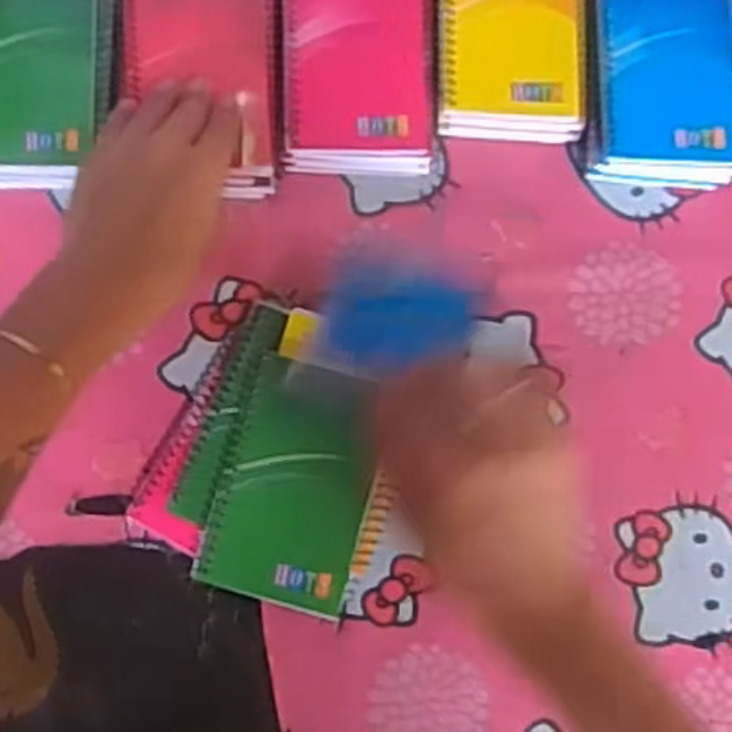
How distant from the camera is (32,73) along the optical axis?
0.597m

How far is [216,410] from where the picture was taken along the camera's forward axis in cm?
56.4

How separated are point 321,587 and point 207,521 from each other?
0.236 ft

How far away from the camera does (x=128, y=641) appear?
21.61 inches

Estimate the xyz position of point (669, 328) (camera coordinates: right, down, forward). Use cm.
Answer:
(18.0, -1.9, 63.4)

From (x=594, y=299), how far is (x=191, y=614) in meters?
0.304

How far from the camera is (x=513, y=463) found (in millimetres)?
459

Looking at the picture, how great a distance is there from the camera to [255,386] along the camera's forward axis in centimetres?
55.8

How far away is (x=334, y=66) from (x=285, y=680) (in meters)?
0.357

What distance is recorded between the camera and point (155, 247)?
1.666 ft

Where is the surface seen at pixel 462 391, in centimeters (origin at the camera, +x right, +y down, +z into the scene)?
(4.2, 1.4, 46.5)

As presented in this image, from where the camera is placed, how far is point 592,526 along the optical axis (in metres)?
0.593

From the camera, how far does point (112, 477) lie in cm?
56.7

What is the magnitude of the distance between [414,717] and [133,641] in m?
0.164

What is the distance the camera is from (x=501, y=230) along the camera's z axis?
63.5cm

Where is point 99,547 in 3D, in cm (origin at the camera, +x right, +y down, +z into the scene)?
(-15.2, 10.4, 55.8)

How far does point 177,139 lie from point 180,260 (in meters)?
0.064
